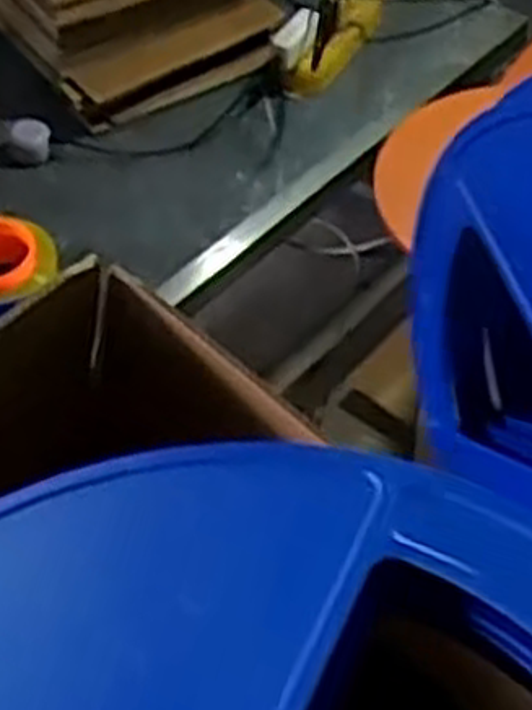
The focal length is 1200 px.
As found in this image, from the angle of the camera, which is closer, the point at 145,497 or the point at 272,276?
the point at 145,497

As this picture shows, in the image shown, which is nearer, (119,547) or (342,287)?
(119,547)

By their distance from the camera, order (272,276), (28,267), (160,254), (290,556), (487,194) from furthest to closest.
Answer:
(272,276)
(160,254)
(28,267)
(487,194)
(290,556)

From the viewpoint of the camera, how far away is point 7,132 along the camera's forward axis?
1.218 m

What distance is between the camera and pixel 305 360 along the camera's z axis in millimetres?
1547

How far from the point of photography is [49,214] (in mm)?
1223

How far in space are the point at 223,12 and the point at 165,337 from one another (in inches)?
22.93

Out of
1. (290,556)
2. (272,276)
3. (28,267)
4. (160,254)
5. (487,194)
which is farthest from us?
(272,276)

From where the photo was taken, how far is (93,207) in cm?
121.6

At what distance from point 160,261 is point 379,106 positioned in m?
0.326

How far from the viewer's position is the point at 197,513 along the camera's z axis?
0.362 metres

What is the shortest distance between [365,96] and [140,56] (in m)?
0.262

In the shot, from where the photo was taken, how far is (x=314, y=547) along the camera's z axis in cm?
34.6

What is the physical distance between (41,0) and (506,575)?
99.1 cm

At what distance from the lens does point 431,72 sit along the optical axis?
133.4cm

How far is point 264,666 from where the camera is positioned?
0.328 m

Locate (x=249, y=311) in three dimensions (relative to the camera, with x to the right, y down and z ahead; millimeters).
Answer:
(-25, -67, 1846)

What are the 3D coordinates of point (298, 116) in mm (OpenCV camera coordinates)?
(37, -272, 1358)

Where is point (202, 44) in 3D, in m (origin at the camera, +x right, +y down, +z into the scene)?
(-0.070, -0.342, 1.302)

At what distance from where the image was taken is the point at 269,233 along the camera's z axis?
1149mm

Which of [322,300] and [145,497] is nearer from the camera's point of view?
[145,497]

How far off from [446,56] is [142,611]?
1.086m

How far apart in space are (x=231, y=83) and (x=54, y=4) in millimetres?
212
